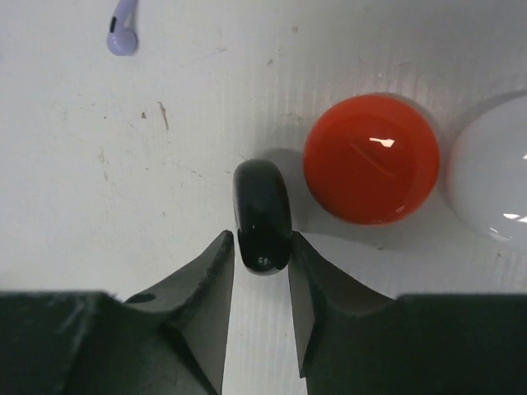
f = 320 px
1. From the glossy black round disc near (262, 215), how far is the white disc near (494, 177)?
7.9 centimetres
2. wondering how long the glossy black round disc near (262, 215) is
4.8 centimetres
3. How far should the jaws open to grab the glossy black round disc near (262, 215)?
2.3 centimetres
4. Is the red disc near (370, 158)'s width under 6.3 centimetres? Reply YES or NO.
YES
5. What is the distance between the camera and the white disc near (494, 177)?
9.6 centimetres
